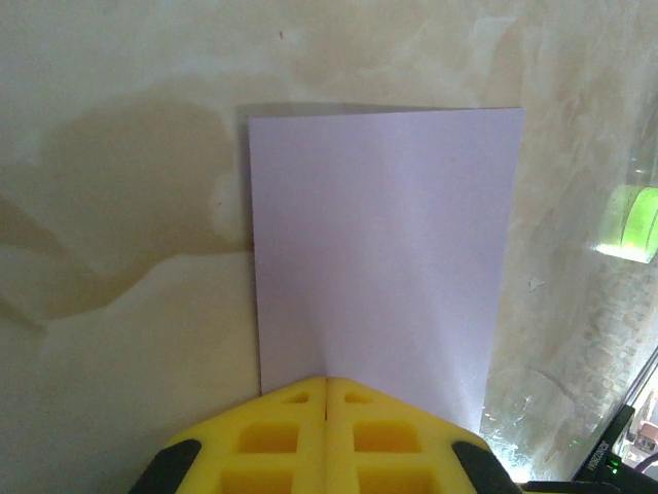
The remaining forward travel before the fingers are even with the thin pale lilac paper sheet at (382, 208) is 0.018 m.
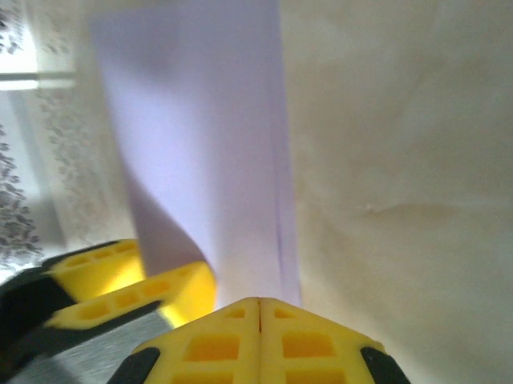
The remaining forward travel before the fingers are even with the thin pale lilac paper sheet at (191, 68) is 0.066 m.
